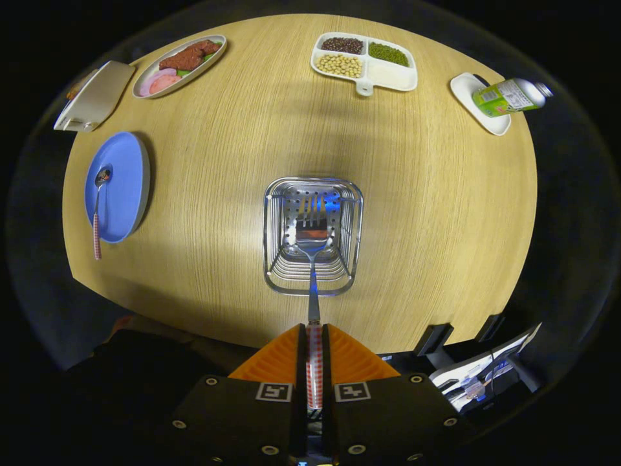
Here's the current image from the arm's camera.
what depth is the pale wood-grain table @ <431, 214> at -> about 25.1 cm
what depth is pixel <383, 315> at -> about 28.8 cm
what depth is pixel <269, 140> at -> about 23.5 cm
what depth is pixel <261, 114> at -> about 22.8 cm
